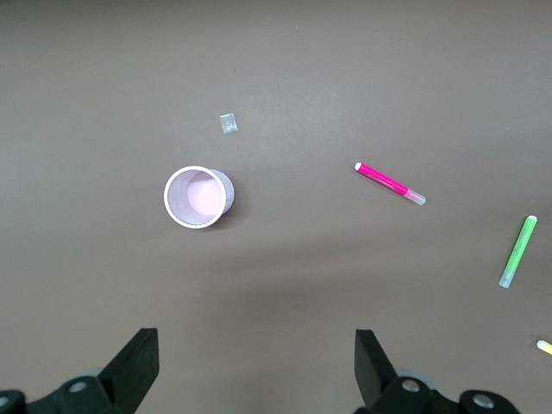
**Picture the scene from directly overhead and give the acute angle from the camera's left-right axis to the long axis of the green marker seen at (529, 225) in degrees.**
75

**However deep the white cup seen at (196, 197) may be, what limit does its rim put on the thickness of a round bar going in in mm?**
85

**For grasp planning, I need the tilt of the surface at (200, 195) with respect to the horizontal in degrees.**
2

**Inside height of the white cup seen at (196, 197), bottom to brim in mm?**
86

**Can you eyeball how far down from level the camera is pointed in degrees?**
84

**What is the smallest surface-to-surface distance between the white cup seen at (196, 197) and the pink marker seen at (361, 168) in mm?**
203

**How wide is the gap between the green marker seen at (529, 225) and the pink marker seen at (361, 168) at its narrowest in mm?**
172

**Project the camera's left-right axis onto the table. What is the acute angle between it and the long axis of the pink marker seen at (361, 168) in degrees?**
28

